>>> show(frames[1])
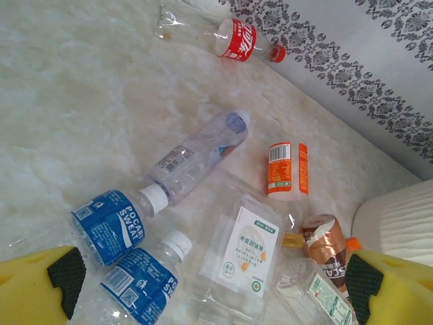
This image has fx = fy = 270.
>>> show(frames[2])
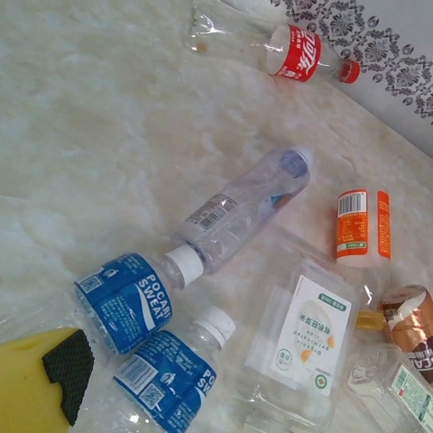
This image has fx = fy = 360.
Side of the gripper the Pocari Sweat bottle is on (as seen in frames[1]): left
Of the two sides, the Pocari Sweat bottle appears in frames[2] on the left.
